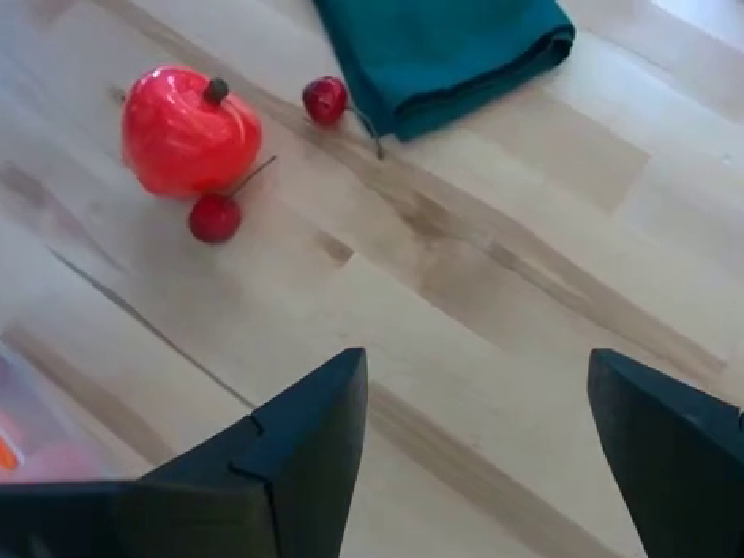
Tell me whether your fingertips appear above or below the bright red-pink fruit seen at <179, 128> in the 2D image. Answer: below
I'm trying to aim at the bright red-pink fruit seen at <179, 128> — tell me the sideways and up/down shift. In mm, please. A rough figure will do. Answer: 123 millimeters left and 41 millimeters up
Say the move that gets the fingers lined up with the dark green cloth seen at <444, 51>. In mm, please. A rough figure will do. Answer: 11 millimeters left and 75 millimeters up
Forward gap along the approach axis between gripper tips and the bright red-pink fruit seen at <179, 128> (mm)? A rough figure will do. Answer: 129 millimeters
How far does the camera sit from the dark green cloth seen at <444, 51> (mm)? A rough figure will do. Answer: 271 millimeters
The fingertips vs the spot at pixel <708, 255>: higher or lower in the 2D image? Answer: lower
